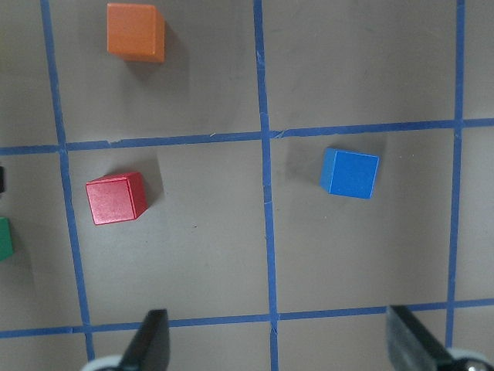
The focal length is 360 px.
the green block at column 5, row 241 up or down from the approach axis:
Down.
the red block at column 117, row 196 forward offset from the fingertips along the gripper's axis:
23.4 cm.
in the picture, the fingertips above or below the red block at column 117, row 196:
Below.
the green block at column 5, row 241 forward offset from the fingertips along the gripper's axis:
27.1 cm.
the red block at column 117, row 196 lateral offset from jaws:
15.5 cm to the left.
